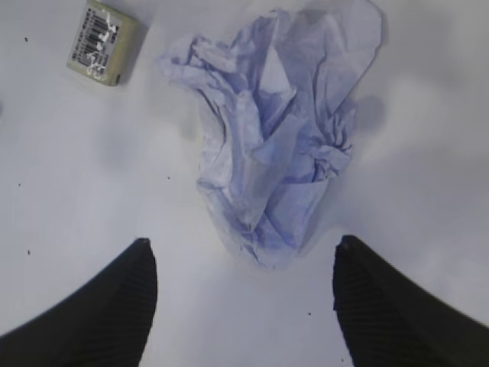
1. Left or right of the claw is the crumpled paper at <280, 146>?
right
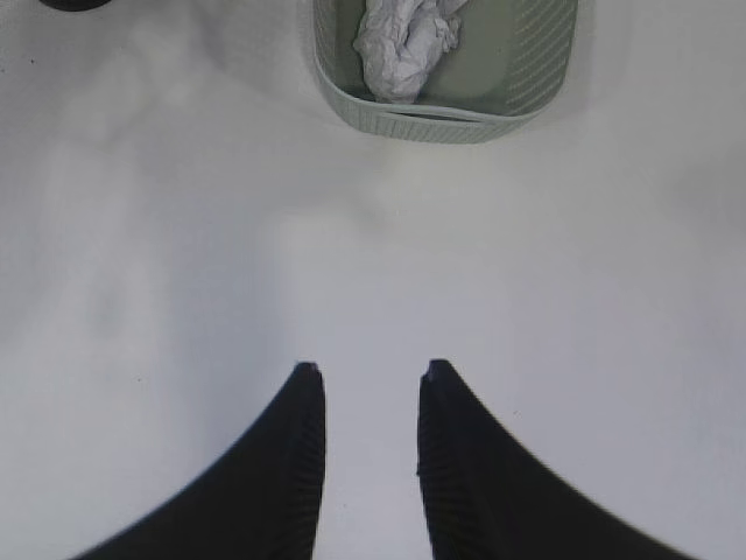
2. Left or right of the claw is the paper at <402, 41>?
right
